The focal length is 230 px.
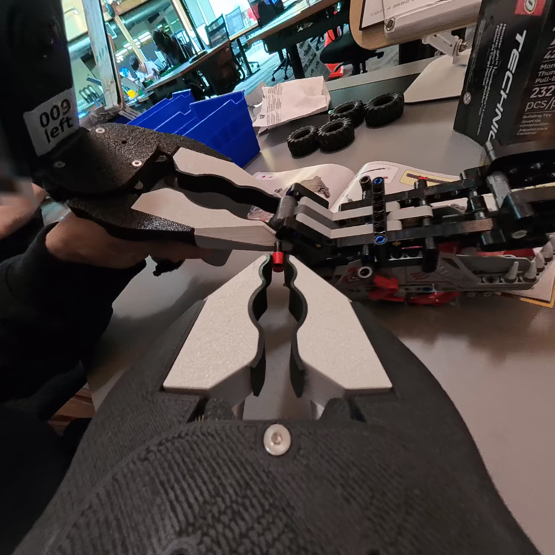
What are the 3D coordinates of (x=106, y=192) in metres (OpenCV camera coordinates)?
(-0.102, -0.051, 0.138)

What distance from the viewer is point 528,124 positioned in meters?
0.200

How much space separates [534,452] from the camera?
11.4 centimetres

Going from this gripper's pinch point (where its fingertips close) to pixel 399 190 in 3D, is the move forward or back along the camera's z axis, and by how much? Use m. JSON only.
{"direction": "forward", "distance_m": 0.092}

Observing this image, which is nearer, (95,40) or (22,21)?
(22,21)

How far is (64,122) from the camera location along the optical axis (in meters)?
0.144

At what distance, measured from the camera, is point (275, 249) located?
15.2 cm

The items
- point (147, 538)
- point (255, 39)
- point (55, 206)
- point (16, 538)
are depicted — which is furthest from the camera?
point (255, 39)

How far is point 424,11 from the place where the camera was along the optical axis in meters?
0.259

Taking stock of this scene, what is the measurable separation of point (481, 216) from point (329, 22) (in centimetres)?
206.1

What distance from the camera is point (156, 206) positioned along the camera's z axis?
0.469 ft

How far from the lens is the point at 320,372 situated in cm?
6.7

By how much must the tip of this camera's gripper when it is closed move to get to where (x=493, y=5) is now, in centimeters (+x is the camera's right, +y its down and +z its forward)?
(18.3, -21.7, 4.5)

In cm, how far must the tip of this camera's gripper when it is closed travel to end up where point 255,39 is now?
236.1

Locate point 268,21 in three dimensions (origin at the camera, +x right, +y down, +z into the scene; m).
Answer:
(-0.134, -3.759, 3.416)

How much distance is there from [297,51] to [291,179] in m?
2.399

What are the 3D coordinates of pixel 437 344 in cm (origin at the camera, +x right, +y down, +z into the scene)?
(10.8, 4.5, 15.7)

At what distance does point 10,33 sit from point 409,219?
198 mm

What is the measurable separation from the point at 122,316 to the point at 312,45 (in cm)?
283.6

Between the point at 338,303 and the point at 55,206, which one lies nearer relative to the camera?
the point at 338,303

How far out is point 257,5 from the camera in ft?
10.879

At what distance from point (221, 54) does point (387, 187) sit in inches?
151.36

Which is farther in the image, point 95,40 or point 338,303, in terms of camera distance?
point 95,40

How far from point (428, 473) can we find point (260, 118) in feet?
1.844

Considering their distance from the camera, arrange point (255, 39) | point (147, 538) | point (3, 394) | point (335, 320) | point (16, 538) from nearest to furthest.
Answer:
point (147, 538), point (335, 320), point (16, 538), point (3, 394), point (255, 39)

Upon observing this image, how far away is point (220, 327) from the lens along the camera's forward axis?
0.269 feet

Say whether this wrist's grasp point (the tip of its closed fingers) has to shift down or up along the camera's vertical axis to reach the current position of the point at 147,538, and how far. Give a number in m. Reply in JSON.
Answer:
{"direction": "down", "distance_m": 0.057}
